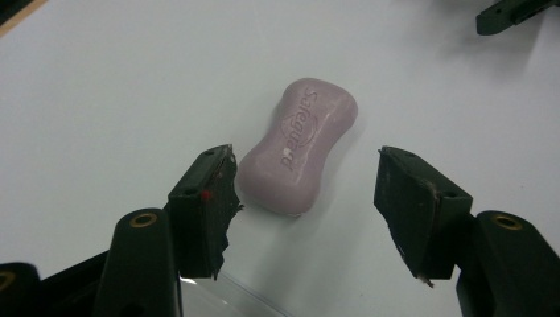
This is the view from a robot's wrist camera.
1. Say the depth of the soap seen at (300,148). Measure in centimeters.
16.7
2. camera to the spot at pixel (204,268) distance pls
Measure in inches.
3.0
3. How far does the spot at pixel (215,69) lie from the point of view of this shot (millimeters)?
238
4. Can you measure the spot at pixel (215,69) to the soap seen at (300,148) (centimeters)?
11.8
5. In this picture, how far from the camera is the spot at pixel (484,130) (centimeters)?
19.8
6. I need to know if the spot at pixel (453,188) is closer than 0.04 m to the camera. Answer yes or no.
no
